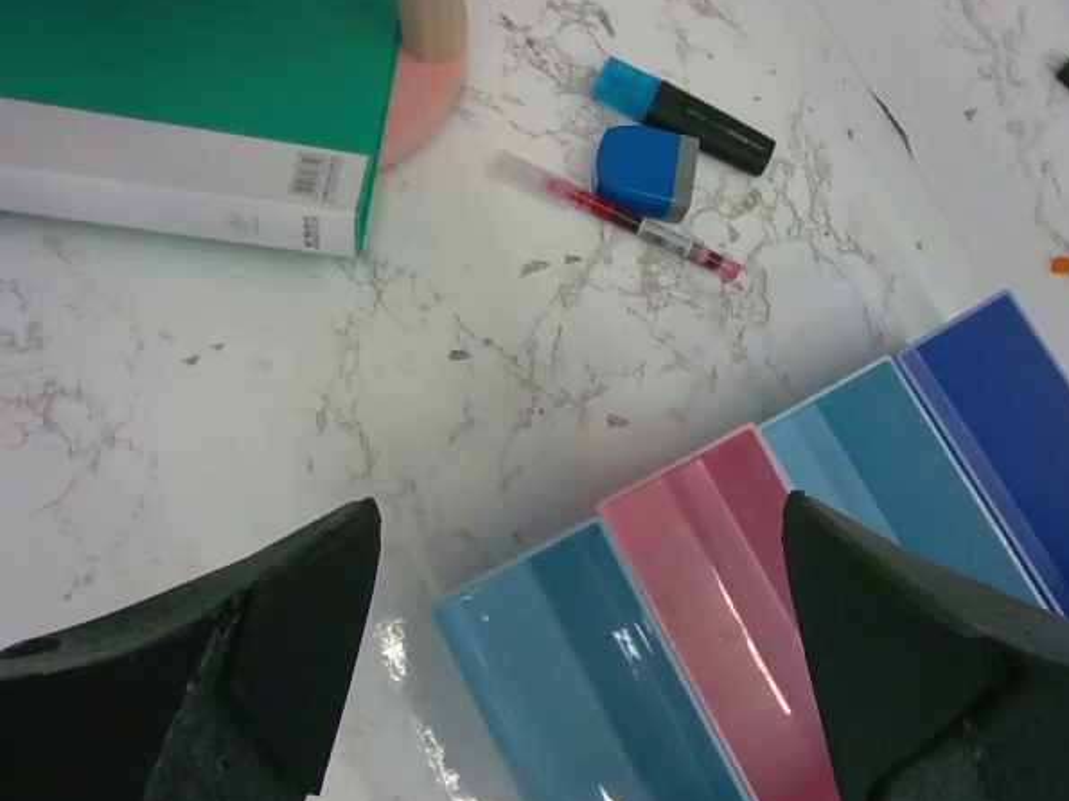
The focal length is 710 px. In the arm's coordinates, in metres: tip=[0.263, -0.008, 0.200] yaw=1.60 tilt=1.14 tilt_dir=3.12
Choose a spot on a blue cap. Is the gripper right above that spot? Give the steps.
Blue cap: pixel (624, 88)
Where the gripper would land: (541, 566)
Error right in the picture ≈ 0.042 m
Error up in the picture ≈ 0.255 m
Picture right, in the arm's axes = (cos(yaw), sin(yaw)) = (cos(1.60), sin(1.60)) = (-0.029, 1.000)
Picture up, in the arm's axes = (-sin(yaw), cos(yaw)) = (-1.000, -0.029)
Move = error right × picture right + error up × picture up = 0.042 × (-0.029, 1.000) + 0.255 × (-1.000, -0.029) = (-0.256, 0.035) m
Target = tip + move = (0.263, -0.008) + (-0.256, 0.035) = (0.007, 0.027) m
Distance to move = √((-0.256)² + 0.035²) = 0.258 m
Lined up (within 0.02 m)? 0.258 ≥ 0.02, so no
